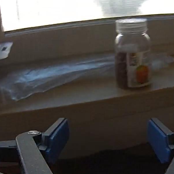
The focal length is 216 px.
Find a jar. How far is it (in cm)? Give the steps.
Pixel: (133, 55)
Endpoints: (132, 18), (133, 88)
Size in the image = √((133 - 132)² + (88 - 18)²) = 70 px
True size ≈ 8.8 cm
Distance from the camera = focal length · true size / size in the image = 216 · 8.8 / 70 = 27.2 cm
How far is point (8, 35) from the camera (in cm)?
32.9
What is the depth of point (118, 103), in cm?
25.9
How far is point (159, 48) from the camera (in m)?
0.390
